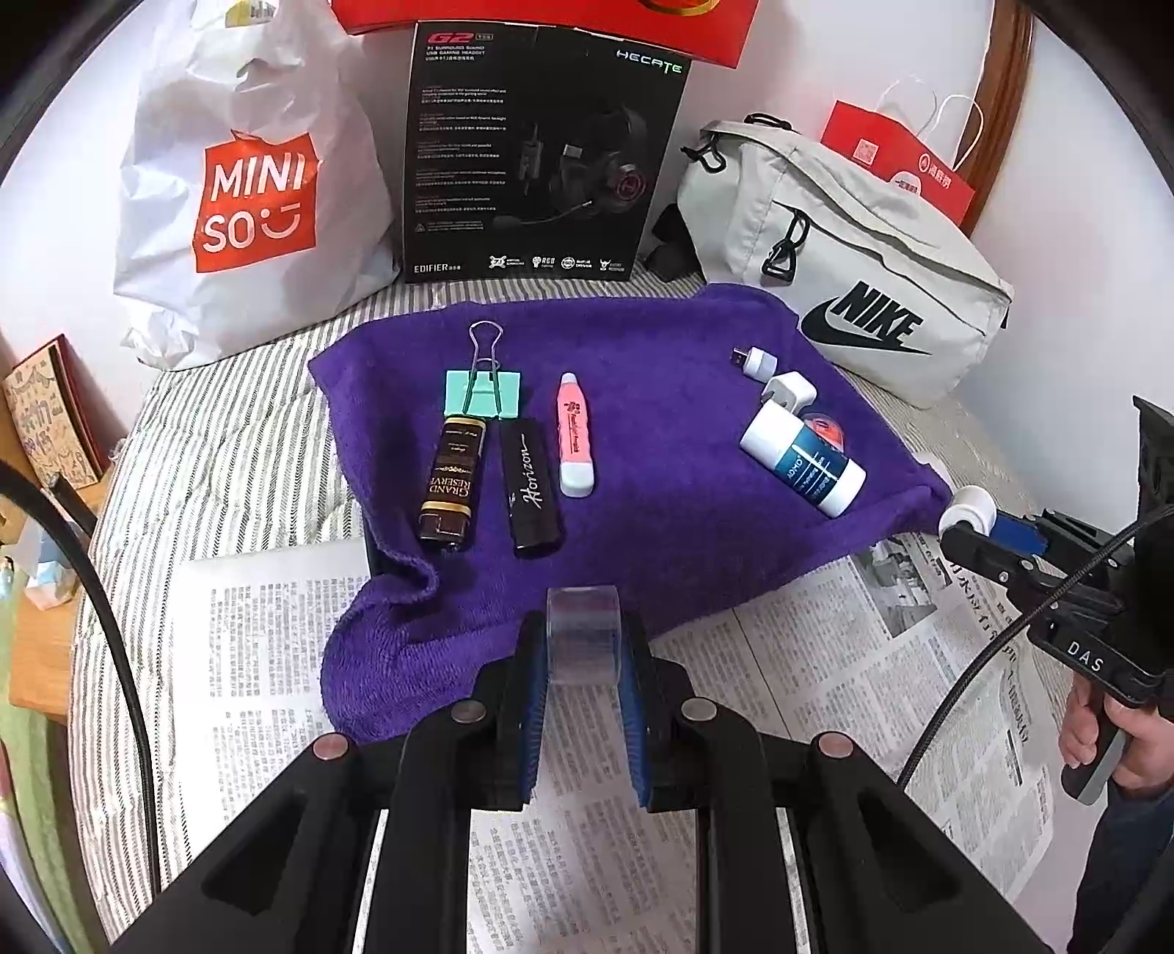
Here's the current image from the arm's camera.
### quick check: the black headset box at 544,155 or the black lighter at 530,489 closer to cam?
The closer one is the black lighter.

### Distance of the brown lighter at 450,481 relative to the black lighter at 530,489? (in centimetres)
About 3.8cm apart.

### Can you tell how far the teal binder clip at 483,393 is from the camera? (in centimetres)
Its depth is about 23.9cm.

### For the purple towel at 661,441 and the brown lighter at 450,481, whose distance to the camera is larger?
I'd go with the purple towel.

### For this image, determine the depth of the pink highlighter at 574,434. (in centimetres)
The depth is 23.3cm.

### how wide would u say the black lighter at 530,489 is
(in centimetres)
Just about 2.2cm.

